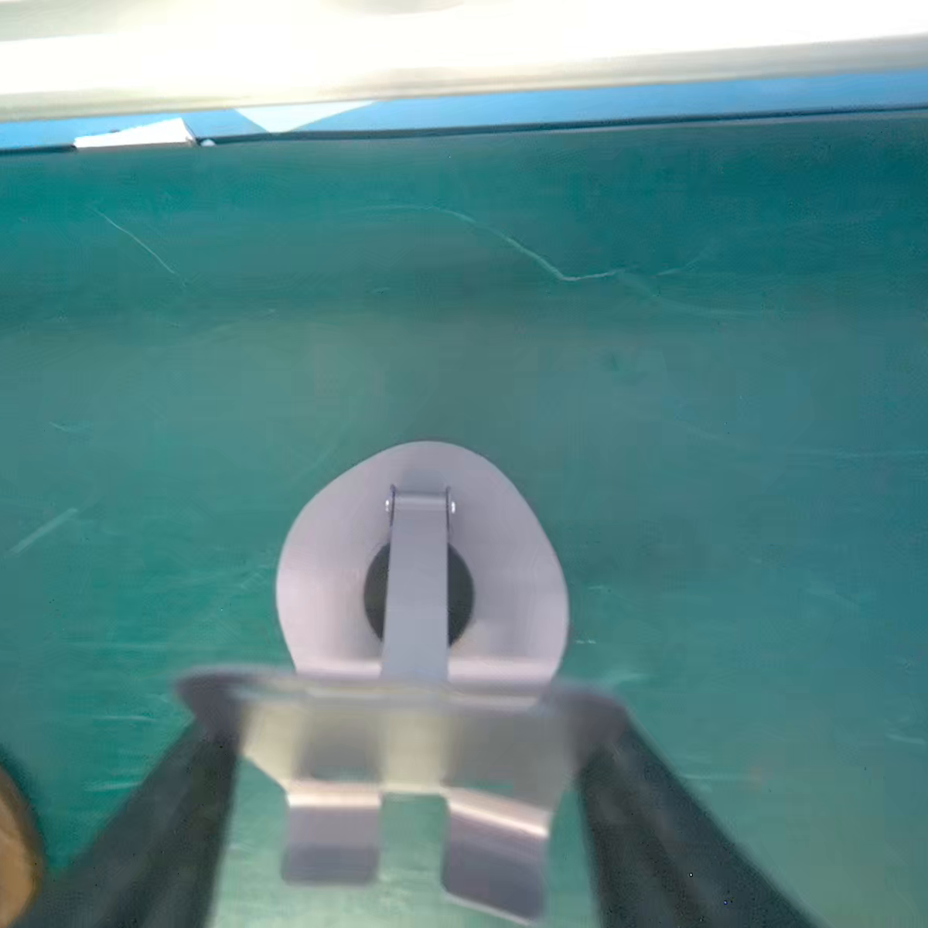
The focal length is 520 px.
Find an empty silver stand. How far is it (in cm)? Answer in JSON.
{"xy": [419, 563], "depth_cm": 13.4}
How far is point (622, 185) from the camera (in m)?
0.186
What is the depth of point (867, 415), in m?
0.163
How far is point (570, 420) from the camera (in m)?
0.168
